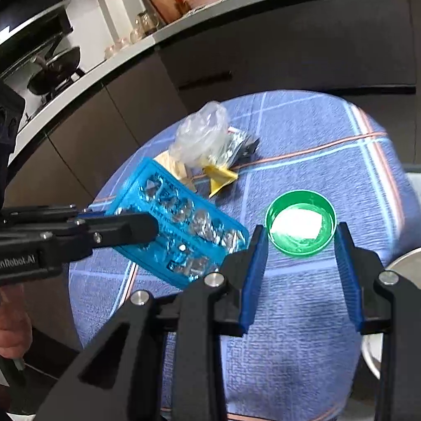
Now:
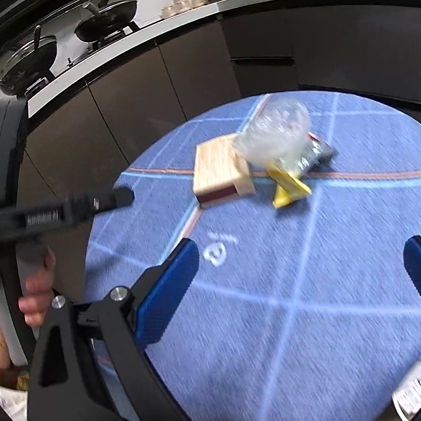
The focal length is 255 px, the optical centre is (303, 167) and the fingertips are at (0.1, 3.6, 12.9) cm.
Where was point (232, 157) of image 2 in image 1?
[172, 166]
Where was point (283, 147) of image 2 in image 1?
[206, 144]
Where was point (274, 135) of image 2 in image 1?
[196, 135]
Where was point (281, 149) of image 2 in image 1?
[205, 146]
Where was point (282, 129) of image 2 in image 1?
[202, 128]
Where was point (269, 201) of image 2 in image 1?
[208, 196]
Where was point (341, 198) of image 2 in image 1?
[268, 179]
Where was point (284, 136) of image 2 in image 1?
[204, 134]
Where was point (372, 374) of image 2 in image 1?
[317, 329]
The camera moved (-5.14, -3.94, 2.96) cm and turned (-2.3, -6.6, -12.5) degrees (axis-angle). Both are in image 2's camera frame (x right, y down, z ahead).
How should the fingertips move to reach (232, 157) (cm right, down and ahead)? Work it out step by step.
In image 1: (172, 166)
Lens distortion: too large to triangulate
Depth ≈ 32.8 cm
Right of the camera ≈ -9.4 cm
Down from the camera ≈ -1.2 cm
From the fingertips = (right, down, depth) - fingertips = (-9.4, -1.2, 32.8) - (0.1, 3.6, 12.9) = (-9.5, -4.8, 19.9) cm
Between the fingers? no
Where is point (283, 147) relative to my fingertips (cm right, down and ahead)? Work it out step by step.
In image 1: (206, 144)
Lens distortion: too large to triangulate
Depth ≈ 27.1 cm
Right of the camera = (x - centre x) × depth / focal length = (283 - 303) × 27.1 / 255 = -2.1 cm
Down from the camera = (y - centre y) × depth / focal length = (147 - 167) × 27.1 / 255 = -2.1 cm
From the fingertips = (right, down, depth) - fingertips = (-2.1, -2.1, 27.1) - (0.1, 3.6, 12.9) = (-2.2, -5.7, 14.2) cm
Between the fingers? no
